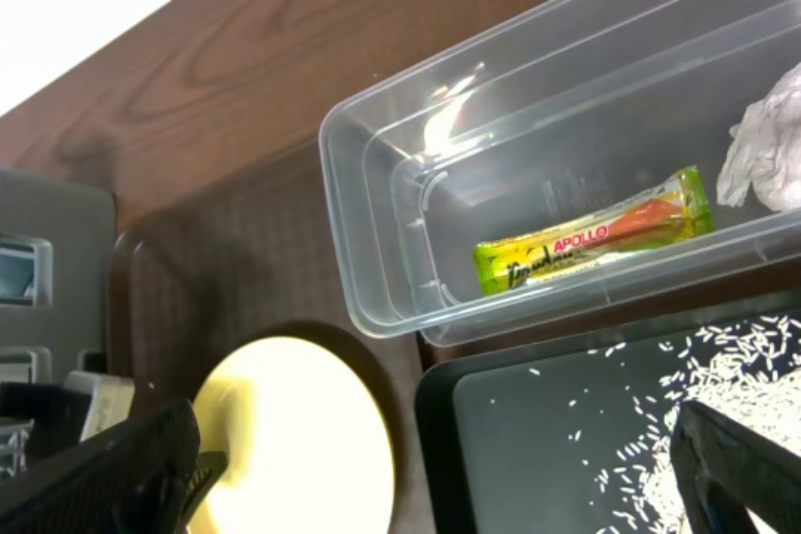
In your own frame, how far and which ways do you need to move to touch the black tray seen at (513, 484)?
=> It needs 5.1 cm right, 17.2 cm down and 13.9 cm forward.
